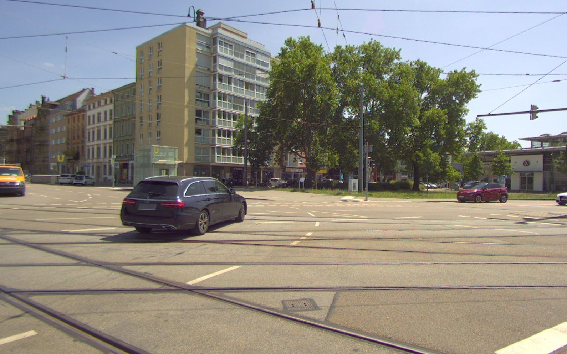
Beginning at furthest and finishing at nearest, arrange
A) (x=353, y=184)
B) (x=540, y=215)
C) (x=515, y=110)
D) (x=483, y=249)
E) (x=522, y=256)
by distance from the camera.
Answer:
1. (x=353, y=184)
2. (x=515, y=110)
3. (x=540, y=215)
4. (x=483, y=249)
5. (x=522, y=256)

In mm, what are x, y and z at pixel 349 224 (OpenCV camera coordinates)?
(2022, 1405, 10592)

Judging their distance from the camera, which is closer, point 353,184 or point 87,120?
point 353,184

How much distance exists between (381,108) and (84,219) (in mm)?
41285

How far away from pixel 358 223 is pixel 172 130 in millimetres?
46850

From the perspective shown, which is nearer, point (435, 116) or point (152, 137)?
point (435, 116)

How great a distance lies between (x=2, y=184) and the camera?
22885 mm

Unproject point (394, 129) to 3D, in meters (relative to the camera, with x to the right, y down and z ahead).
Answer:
(15.41, -6.39, 48.10)

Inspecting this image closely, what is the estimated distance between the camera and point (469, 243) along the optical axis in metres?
7.91

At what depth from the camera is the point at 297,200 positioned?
2115 centimetres

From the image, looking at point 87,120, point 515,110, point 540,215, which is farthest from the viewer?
point 87,120

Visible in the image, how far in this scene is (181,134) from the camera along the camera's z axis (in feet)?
169

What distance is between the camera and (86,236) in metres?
8.13

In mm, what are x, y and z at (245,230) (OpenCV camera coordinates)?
(-1005, 1384, 9377)

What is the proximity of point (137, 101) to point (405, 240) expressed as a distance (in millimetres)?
61239

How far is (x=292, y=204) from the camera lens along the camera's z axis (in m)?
18.0

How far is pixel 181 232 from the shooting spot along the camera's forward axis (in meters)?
8.52

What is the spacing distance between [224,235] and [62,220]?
5462mm

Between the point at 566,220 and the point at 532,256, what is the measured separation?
8379 millimetres

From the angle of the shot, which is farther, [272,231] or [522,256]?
[272,231]

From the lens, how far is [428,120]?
45258 mm

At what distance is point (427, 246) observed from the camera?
7531mm

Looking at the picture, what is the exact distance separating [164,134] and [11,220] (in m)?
45.9
